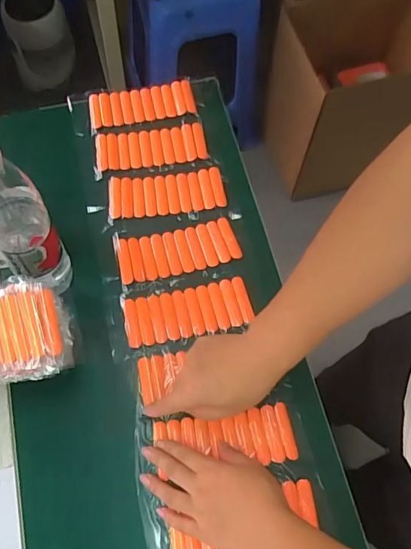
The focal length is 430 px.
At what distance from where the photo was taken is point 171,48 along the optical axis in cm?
130.5

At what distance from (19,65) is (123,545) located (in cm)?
175.2

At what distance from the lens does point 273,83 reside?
1462 mm

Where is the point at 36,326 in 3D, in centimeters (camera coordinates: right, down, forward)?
(-16.1, 5.1, 39.7)

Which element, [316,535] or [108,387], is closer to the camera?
[316,535]

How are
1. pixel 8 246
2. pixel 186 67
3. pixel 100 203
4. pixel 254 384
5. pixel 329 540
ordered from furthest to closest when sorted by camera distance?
pixel 186 67, pixel 100 203, pixel 8 246, pixel 254 384, pixel 329 540

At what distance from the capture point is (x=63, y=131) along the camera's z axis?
2.174 feet

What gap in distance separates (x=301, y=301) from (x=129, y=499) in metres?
0.30

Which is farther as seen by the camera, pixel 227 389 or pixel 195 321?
pixel 195 321

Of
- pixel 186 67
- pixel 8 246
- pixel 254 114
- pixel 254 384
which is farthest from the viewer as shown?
pixel 254 114

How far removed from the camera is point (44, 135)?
65.0 centimetres

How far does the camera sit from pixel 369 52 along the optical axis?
1.53 metres

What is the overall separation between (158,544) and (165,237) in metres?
0.37

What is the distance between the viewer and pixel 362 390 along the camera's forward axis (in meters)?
0.55

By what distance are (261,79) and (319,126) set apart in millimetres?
367

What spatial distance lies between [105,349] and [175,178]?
259mm

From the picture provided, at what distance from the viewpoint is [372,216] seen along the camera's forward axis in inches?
13.20

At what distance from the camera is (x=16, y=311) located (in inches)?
15.78

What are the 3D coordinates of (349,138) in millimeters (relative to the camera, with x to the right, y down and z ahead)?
(356, -327, 1197)

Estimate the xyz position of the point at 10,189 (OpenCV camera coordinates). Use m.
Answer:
(-0.198, -0.082, 0.443)

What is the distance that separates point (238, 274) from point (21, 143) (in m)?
0.36

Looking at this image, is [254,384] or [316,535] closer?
[316,535]

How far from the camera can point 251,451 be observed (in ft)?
1.50
